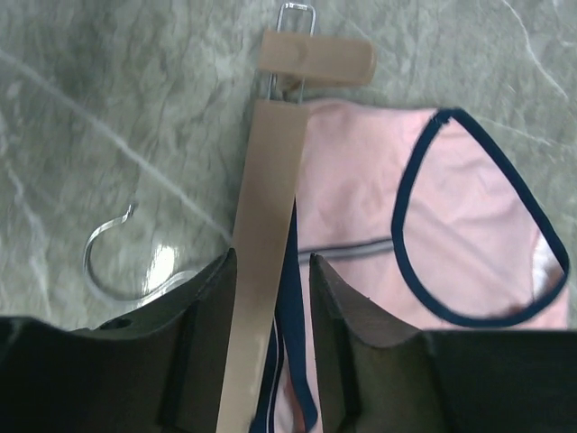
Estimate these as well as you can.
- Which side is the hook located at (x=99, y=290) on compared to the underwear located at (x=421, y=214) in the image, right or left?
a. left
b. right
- a.
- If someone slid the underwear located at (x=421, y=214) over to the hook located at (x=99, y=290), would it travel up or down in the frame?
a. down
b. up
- a.
